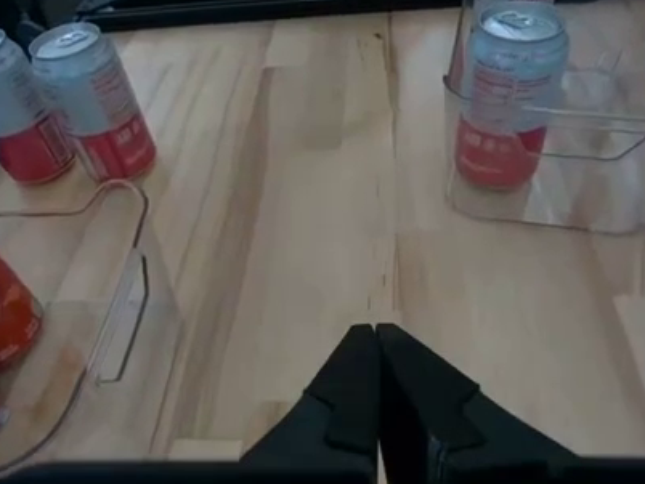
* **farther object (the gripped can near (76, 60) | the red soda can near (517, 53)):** the gripped can
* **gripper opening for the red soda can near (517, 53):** 6.4 centimetres
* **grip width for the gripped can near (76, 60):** 5.9 centimetres
